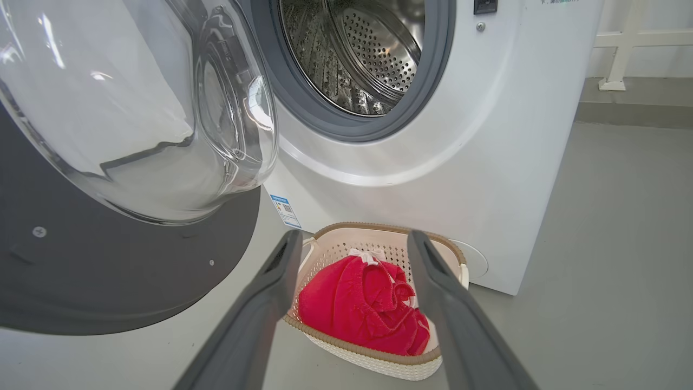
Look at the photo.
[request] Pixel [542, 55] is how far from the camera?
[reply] In this image, the depth of pixel [542, 55] is roughly 23.2 centimeters.
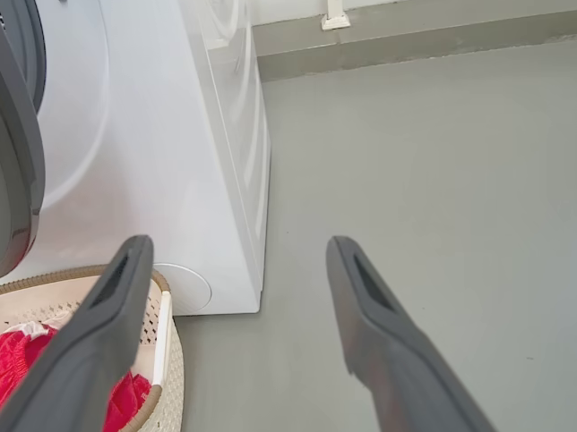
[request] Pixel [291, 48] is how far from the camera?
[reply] In this image, the depth of pixel [291, 48] is roughly 100.4 centimeters.
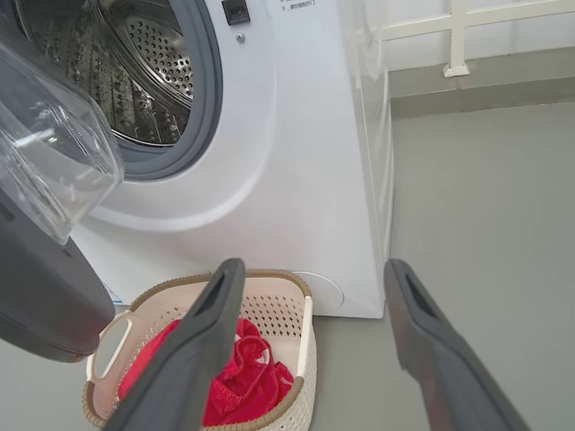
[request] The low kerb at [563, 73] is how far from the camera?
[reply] In this image, the depth of the low kerb at [563, 73] is roughly 82.2 centimeters.
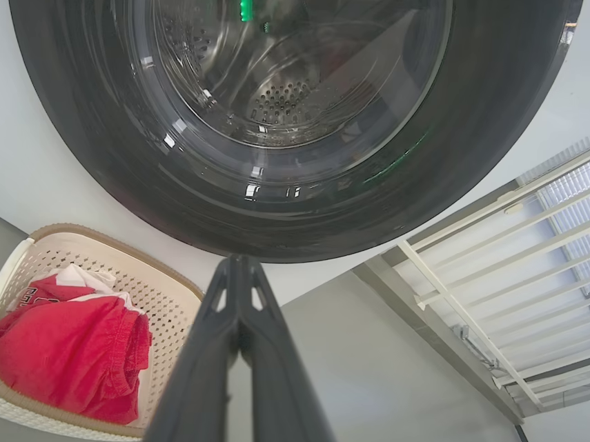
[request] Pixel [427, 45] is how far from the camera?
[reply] In this image, the depth of pixel [427, 45] is roughly 34.0 centimeters.
